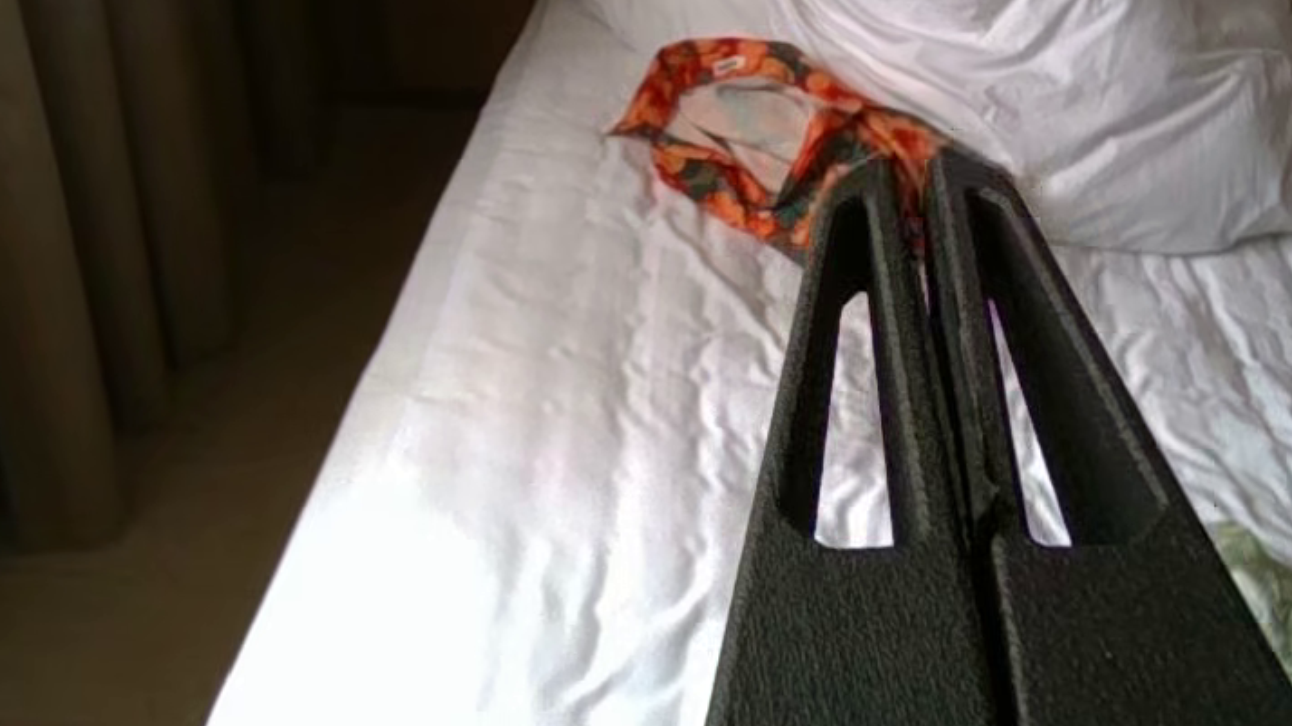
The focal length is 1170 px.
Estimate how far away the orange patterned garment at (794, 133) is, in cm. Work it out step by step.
Actual span ~ 19.9 cm
Edges: (740, 227), (828, 75)
Span in pixels = sqrt((828 - 740)**2 + (227 - 75)**2) = 176 px
Depth = focal length * actual span / span in pixels = 1170 * 19.9 / 176 = 132.3 cm
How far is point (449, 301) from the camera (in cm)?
109.4
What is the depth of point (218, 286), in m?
1.65
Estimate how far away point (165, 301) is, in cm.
157.4
